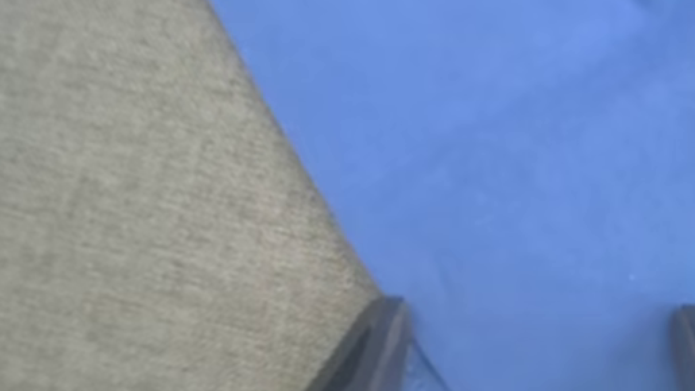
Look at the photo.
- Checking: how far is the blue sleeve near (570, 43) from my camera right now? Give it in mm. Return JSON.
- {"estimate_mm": 117}
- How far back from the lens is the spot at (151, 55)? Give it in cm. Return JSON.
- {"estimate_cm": 13.6}
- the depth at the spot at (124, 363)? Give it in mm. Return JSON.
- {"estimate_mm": 121}
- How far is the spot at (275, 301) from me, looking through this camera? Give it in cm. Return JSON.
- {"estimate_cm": 11.9}
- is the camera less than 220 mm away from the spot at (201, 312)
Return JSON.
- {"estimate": true}
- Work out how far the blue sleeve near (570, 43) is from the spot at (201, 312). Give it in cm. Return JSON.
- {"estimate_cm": 7.9}
